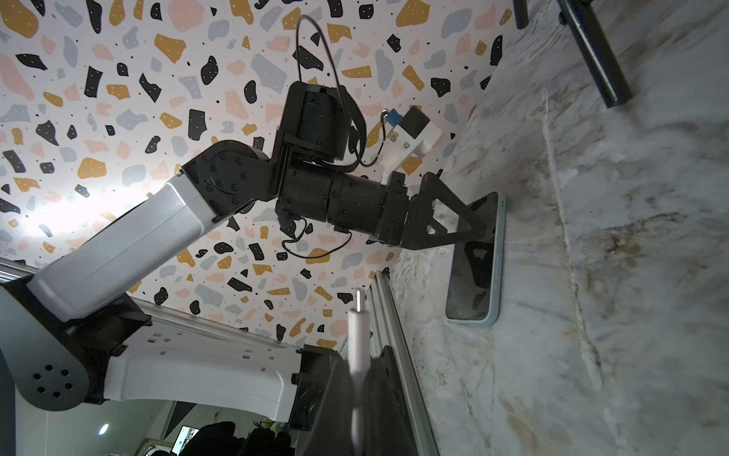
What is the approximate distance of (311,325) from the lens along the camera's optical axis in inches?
26.84

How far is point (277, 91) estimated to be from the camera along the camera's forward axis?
506 millimetres

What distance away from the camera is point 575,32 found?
8.33 inches

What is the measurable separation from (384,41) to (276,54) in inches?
8.09

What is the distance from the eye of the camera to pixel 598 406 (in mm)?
160

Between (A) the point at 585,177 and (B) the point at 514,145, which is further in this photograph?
(B) the point at 514,145

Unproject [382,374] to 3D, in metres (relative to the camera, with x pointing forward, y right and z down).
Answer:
(0.084, 0.007, 0.045)

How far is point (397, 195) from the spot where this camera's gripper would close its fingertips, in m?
0.172

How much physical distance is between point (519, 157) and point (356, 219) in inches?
8.31

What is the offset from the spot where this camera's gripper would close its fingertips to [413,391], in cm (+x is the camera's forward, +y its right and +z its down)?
(24.6, 7.1, 15.6)

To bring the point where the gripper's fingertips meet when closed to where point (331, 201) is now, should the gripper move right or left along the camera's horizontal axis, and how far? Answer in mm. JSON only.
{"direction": "left", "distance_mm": 29}

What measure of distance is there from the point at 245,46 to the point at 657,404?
65.0 centimetres

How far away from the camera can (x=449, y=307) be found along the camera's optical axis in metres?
0.310

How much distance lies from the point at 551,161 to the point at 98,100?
76.3 cm

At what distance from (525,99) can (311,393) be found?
1.411ft

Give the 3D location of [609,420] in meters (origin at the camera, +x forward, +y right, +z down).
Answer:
(0.153, 0.151, 0.109)

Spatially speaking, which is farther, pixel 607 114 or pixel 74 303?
pixel 74 303

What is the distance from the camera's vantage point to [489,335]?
0.839ft

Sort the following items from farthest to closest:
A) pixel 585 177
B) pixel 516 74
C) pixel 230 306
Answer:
1. pixel 230 306
2. pixel 516 74
3. pixel 585 177

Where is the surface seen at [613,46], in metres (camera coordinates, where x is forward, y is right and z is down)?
(0.238, 0.238, -0.157)

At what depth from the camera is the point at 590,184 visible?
0.213 metres

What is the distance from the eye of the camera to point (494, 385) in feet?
0.761

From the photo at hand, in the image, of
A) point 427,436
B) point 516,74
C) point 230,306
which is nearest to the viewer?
point 427,436

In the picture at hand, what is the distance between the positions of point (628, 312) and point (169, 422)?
109.1 cm

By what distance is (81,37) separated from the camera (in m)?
0.462

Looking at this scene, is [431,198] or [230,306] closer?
[431,198]

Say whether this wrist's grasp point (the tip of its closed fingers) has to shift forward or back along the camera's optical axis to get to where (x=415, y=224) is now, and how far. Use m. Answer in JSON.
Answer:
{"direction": "forward", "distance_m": 0.130}
